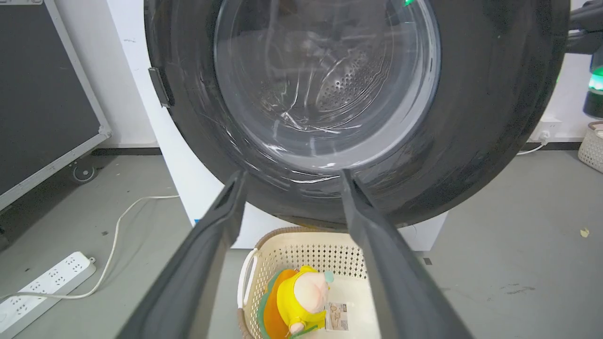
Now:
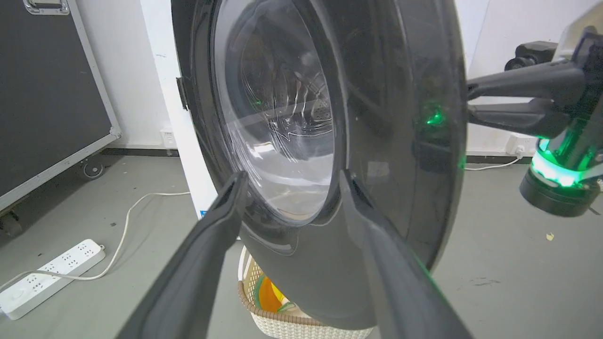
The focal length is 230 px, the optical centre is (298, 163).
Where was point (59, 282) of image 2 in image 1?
[45, 302]
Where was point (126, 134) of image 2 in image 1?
[117, 132]
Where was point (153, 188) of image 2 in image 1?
[147, 190]
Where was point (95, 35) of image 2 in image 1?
[74, 25]
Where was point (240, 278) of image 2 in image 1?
[240, 305]
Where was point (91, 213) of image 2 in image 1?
[81, 221]
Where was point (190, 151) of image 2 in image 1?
[175, 154]
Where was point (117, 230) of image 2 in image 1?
[108, 240]
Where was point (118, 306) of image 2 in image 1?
[109, 329]
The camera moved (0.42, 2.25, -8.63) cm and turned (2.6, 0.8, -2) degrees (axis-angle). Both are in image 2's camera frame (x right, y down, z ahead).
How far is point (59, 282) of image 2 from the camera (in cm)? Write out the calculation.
Match in image 1: (45, 302)
Lens distortion: too large to triangulate
Depth by eye ≈ 59.8 cm
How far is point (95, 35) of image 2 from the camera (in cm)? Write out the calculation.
Match in image 1: (74, 25)
Lens distortion: too large to triangulate
Depth by eye ≈ 93.7 cm
